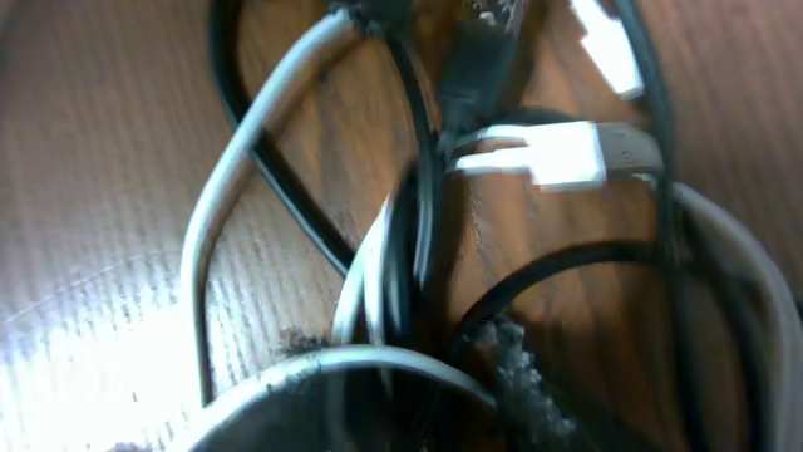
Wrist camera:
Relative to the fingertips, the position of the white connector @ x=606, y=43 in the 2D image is higher.
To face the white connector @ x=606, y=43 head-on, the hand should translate 0.055 meters right and 0.070 meters up.
